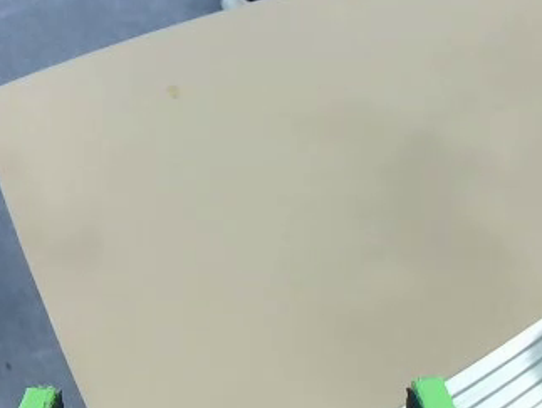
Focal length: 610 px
(1) Which is nearer to us in this shot, pixel 0,20 or pixel 381,73?
Solution: pixel 381,73
(2) Depth estimate for pixel 537,366, please. (in cm)
Solution: 91.9cm or so.
(3) Depth estimate for pixel 183,204, please. (in cm)
Solution: Approximately 75.5cm.
(4) Could you estimate how far pixel 146,49 is from the camera, in cm?
Solution: It's roughly 82.2cm from the lens.
